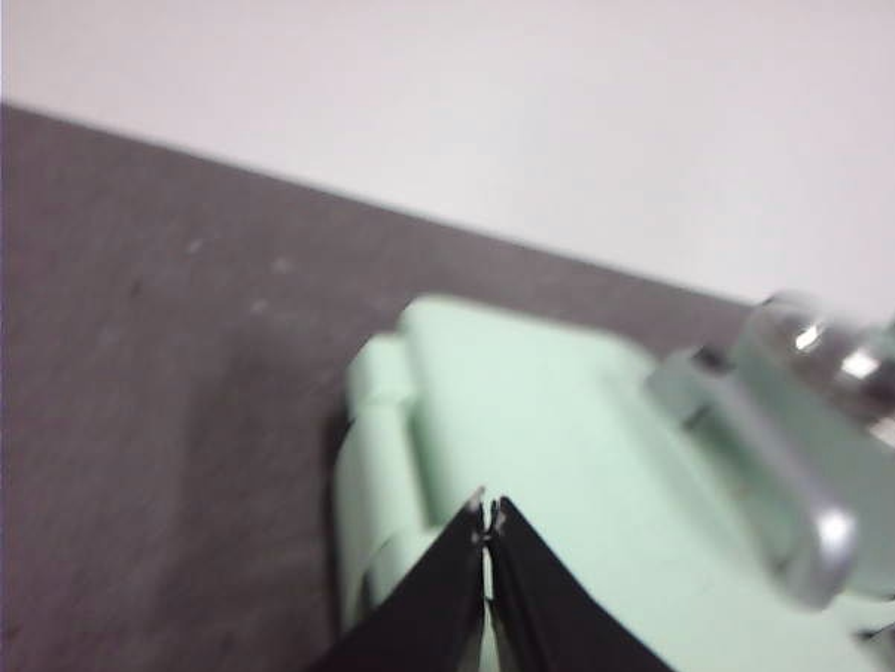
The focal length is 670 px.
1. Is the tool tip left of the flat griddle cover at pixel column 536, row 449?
yes
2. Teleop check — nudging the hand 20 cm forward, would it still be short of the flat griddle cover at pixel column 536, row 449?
no
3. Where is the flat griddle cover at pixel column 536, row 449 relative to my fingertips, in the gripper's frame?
right by 2.0 cm / down by 6.8 cm / forward by 15.5 cm
